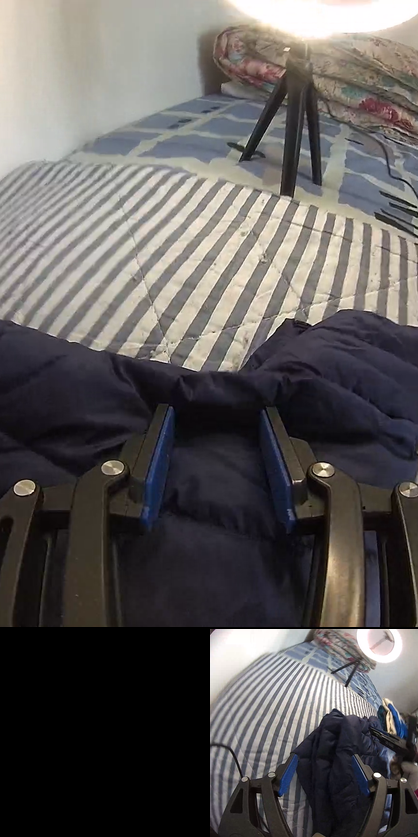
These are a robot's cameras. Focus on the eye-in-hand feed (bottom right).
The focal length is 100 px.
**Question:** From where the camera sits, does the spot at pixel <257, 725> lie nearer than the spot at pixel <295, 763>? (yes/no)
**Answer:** no

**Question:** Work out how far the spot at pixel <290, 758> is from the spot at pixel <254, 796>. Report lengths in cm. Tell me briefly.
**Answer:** Around 5.6 cm.

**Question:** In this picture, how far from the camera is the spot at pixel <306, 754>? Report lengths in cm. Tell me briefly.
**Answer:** Somewhere near 18.8 cm.

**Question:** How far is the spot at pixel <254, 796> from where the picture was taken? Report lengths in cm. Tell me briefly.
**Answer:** Somewhere near 6.2 cm.

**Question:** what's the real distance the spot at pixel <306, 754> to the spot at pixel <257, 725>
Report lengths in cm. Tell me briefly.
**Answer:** Close to 12.2 cm.

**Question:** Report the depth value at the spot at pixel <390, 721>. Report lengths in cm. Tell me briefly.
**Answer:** About 38.8 cm.

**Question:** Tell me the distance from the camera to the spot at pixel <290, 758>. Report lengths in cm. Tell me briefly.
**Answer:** Its depth is about 10.2 cm.

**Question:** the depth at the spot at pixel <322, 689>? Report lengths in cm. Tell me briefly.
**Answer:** Close to 35.3 cm.

